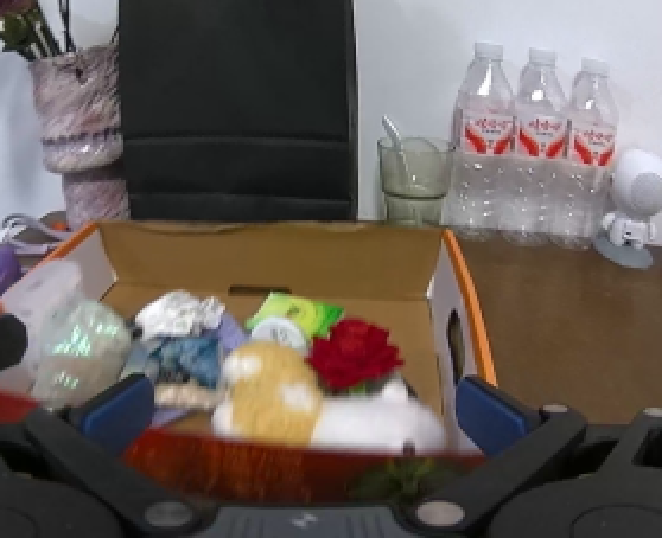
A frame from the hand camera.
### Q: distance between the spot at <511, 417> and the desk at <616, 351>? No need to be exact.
About 12 inches

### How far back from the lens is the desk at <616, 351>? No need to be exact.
About 13 inches

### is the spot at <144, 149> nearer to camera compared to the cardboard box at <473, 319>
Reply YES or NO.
NO

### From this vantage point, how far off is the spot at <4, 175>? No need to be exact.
About 26 inches

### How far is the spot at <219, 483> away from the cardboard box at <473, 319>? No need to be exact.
About 7 inches

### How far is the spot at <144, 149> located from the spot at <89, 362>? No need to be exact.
About 12 inches

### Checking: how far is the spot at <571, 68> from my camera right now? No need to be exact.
About 18 inches

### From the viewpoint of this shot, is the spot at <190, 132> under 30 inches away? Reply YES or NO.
YES

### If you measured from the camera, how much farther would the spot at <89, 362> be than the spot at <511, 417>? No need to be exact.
About 5 inches

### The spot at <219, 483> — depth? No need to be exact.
About 8 inches

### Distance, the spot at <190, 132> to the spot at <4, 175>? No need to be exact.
About 18 inches

